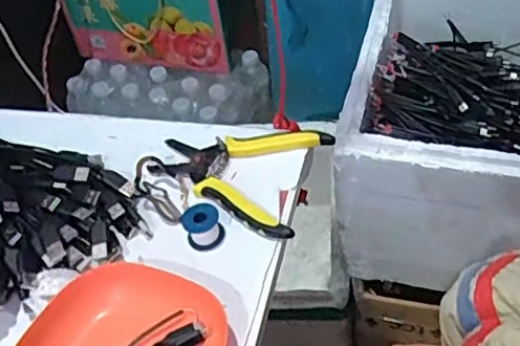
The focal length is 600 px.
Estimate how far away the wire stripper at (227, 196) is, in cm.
55.1
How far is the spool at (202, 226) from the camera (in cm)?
49.8
